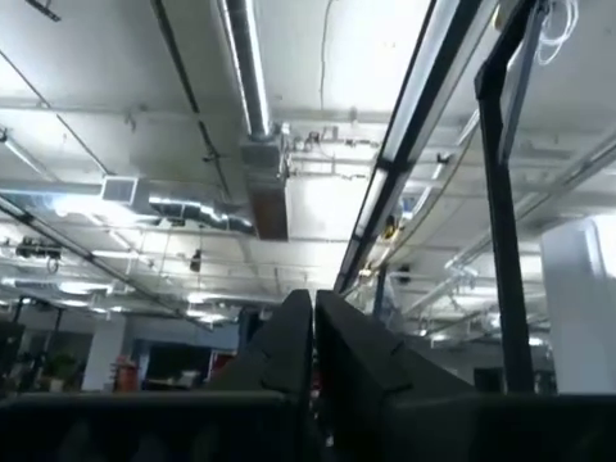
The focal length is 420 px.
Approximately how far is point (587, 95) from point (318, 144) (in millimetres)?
1653

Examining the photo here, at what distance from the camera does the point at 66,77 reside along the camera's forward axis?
256.7 cm

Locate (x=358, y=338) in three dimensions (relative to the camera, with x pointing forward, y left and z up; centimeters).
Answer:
(7.7, -0.9, -2.0)

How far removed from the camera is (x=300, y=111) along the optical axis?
2783 mm

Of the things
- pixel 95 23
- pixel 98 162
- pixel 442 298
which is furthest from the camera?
pixel 442 298

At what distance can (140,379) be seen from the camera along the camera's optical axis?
212.51 inches

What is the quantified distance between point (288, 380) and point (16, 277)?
22.450 ft

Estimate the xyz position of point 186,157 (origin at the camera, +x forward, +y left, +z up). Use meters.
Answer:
(3.503, 1.047, 0.633)

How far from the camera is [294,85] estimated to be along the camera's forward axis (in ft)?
8.418

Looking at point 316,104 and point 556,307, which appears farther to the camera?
point 556,307

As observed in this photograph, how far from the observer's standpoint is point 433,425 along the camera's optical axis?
0.146 feet

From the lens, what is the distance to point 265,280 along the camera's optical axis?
5959 millimetres

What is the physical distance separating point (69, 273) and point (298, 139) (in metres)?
4.234

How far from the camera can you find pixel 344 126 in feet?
9.591

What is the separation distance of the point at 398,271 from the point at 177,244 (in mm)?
2907

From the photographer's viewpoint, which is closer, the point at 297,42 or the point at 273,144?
the point at 297,42

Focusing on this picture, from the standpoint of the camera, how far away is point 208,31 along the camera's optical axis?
223.4 cm

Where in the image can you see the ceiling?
(326, 244)
